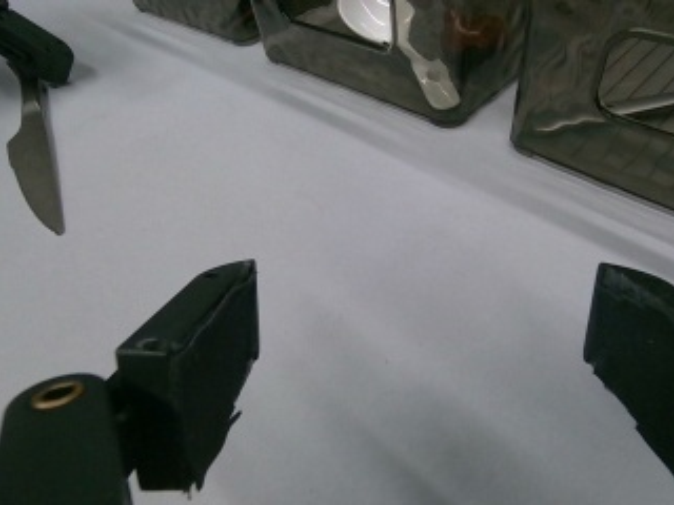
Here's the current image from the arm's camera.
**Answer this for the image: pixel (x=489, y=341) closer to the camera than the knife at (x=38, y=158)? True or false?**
True

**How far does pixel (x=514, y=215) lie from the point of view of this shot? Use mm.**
174 mm

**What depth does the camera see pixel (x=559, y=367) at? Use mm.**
131 mm

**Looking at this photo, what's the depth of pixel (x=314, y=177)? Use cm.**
21.0 cm

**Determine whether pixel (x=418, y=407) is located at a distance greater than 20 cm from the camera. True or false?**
False

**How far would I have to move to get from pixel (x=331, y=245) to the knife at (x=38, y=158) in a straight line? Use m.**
0.183 m

